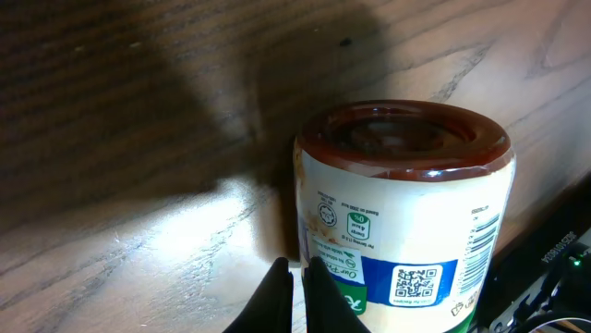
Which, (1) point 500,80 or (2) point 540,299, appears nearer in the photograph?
(1) point 500,80

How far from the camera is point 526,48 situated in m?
0.173

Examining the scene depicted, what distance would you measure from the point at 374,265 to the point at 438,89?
0.101 m

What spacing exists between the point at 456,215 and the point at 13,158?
0.119 m

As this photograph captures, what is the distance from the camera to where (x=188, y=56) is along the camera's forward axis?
0.295 feet

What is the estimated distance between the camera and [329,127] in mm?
104

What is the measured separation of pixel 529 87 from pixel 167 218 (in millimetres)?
222

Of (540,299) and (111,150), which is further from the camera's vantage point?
(540,299)

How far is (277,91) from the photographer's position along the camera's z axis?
0.108 meters

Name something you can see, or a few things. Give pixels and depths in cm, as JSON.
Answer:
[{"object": "barcode", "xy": [480, 247], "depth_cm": 9.0}]

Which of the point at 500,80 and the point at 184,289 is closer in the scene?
the point at 184,289

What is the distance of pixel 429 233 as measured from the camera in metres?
0.082

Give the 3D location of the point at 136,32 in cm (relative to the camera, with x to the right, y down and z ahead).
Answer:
(-4.4, -3.7, 8.2)

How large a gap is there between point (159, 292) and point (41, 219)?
4.9 cm

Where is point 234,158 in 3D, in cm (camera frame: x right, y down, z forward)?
(-2.3, -0.3, 11.0)

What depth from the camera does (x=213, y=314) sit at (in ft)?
0.433

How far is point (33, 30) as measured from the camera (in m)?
0.072

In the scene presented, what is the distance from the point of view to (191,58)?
0.297 feet
